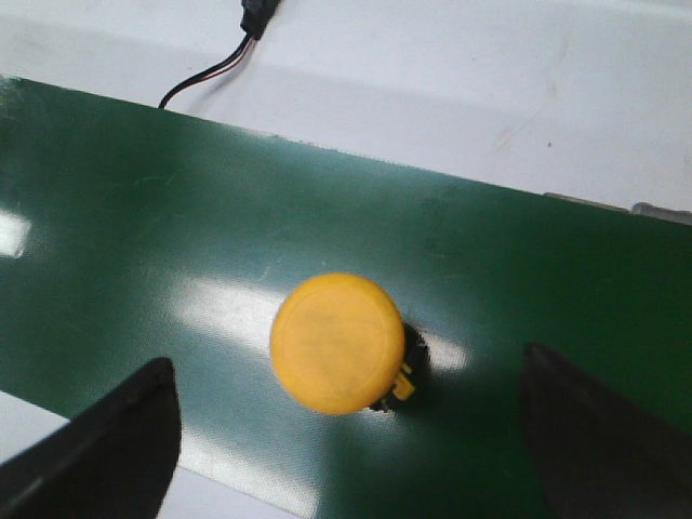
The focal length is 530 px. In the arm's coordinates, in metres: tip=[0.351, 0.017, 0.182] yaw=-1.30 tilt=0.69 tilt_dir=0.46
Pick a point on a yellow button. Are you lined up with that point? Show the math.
Yellow button: pixel (337, 332)
Where the gripper would land if it went straight down: (370, 398)
Gap right in the image ≈ -0.009 m
Gap up in the image ≈ 0.018 m
Image right, in the arm's axes = (cos(yaw), sin(yaw)) = (cos(-1.30), sin(-1.30)) = (0.267, -0.964)
Image up, in the arm's axes = (-sin(yaw), cos(yaw)) = (0.964, 0.267)
Move = gap right × image right + gap up × image up = -0.009 × (0.267, -0.964) + 0.018 × (0.964, 0.267) = (0.015, 0.013) m
Target = tip + move = (0.351, 0.017) + (0.015, 0.013) = (0.366, 0.030) m
Length of the move = √(0.015² + 0.013²) = 0.01985 m
Lined up (within 0.02 m)? 0.01985 < 0.02, so yes
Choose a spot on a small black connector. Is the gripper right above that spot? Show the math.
Small black connector: pixel (261, 18)
Where the gripper would land if it went straight down: (370, 398)
Gap right in the image ≈ -0.078 m
Gap up in the image ≈ 0.241 m
Image right, in the arm's axes = (cos(yaw), sin(yaw)) = (cos(-1.30), sin(-1.30)) = (0.267, -0.964)
Image up, in the arm's axes = (-sin(yaw), cos(yaw)) = (0.964, 0.267)
Move = gap right × image right + gap up × image up = -0.078 × (0.267, -0.964) + 0.241 × (0.964, 0.267) = (0.211, 0.140) m
Target = tip + move = (0.351, 0.017) + (0.211, 0.140) = (0.562, 0.157) m
Length of the move = √(0.211² + 0.140²) = 0.253 m
Lined up (within 0.02 m)? 0.253 ≥ 0.02, so no
